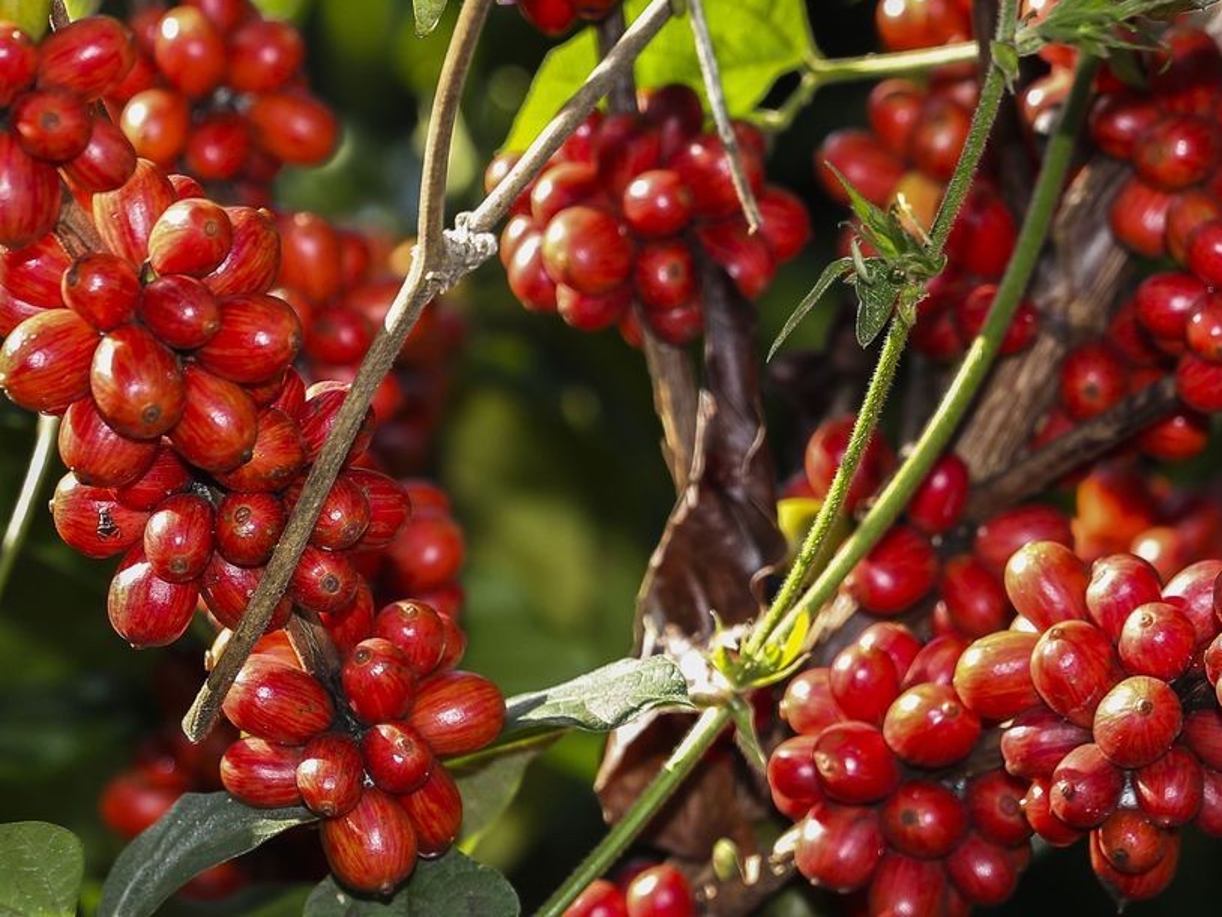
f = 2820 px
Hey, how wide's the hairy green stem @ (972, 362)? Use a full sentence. For the hairy green stem @ (972, 362), the width is 0.004 m.
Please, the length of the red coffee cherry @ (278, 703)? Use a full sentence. Measured end to end, the red coffee cherry @ (278, 703) is approximately 0.014 m.
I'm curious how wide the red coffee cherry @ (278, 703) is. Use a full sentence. To grasp the red coffee cherry @ (278, 703), the gripper must open about 0.010 m.
